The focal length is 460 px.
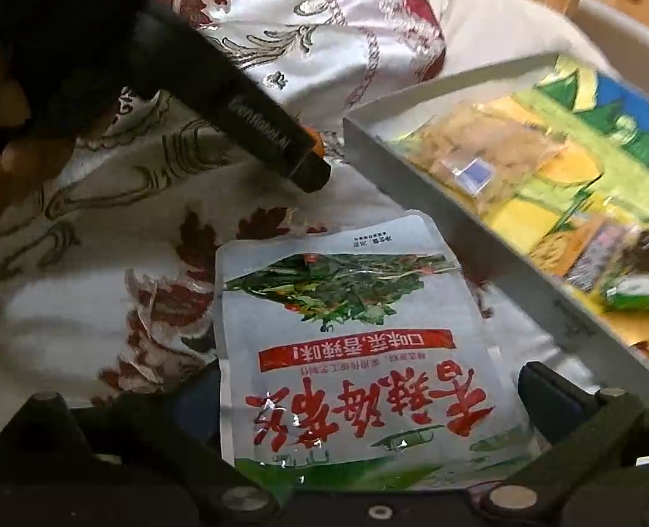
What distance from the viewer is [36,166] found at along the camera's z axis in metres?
0.122

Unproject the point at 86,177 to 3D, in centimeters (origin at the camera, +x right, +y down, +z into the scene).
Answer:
(-12.9, -4.5, 22.0)

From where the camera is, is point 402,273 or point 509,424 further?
point 402,273

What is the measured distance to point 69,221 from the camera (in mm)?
198

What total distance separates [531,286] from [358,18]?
27.0 cm

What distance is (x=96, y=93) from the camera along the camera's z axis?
11.4 cm

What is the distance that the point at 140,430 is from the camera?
0.075m

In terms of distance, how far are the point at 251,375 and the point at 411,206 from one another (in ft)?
0.495

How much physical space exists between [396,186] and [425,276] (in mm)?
107

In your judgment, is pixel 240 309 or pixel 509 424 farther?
pixel 240 309

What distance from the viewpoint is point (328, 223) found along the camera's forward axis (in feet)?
0.761

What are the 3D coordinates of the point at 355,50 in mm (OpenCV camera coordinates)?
(19, -153, 304)

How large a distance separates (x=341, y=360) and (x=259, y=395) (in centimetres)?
2.7

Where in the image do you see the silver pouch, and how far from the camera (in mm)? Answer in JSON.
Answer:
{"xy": [356, 348], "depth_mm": 140}

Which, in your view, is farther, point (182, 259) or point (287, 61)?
point (287, 61)

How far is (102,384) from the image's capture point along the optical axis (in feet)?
0.498

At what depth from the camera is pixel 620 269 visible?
20.5cm

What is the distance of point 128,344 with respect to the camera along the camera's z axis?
6.46 inches
